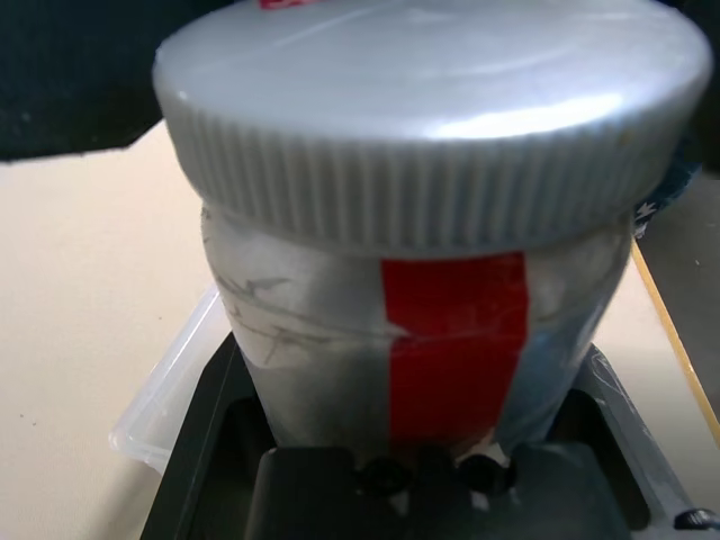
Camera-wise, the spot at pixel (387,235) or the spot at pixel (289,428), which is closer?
the spot at pixel (387,235)
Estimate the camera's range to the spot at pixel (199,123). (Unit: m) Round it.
0.05 meters
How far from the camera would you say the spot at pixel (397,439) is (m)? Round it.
0.07 meters
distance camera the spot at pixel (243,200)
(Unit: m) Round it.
0.05 meters
